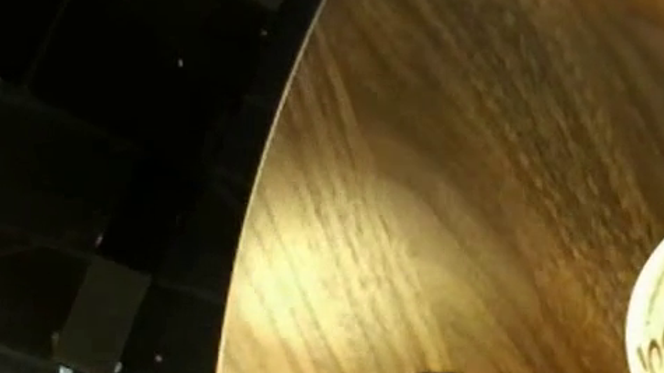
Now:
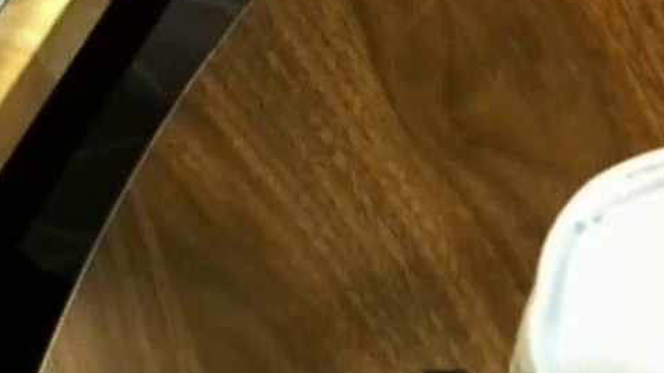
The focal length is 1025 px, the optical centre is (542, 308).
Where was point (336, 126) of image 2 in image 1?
out of view
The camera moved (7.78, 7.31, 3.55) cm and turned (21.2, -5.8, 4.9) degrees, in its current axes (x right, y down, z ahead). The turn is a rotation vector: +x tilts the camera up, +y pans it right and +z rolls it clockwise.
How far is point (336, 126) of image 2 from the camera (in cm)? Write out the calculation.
In image 1: out of view, so can't triangulate
Estimated depth ~ 29.5 cm
